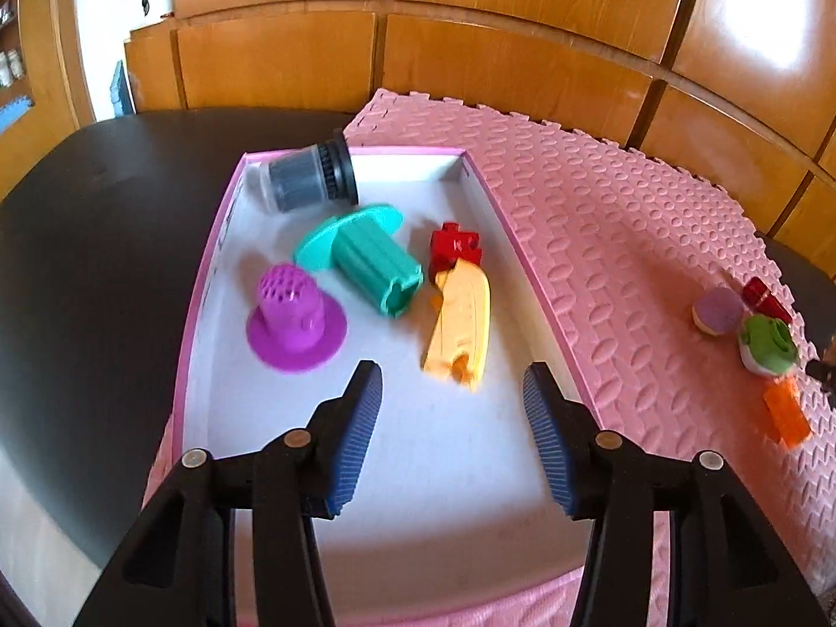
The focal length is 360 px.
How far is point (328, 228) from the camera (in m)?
0.19
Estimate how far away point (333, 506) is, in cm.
6.2
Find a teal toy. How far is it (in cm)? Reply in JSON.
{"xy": [369, 254], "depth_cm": 18.7}
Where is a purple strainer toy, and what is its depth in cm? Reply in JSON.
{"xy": [295, 319], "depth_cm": 15.8}
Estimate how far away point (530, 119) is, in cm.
46.0
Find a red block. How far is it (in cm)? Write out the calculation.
Position in the image: (454, 243)
Edge pixels: (430, 252), (482, 252)
Size in the image = 482 - 430 = 52 px
Actual size ≈ 3.3 cm
Distance from the camera = focal length · actual size / size in the image = 360 · 3.3 / 52 = 22.8 cm
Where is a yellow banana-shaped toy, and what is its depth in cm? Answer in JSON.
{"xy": [463, 327], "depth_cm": 17.7}
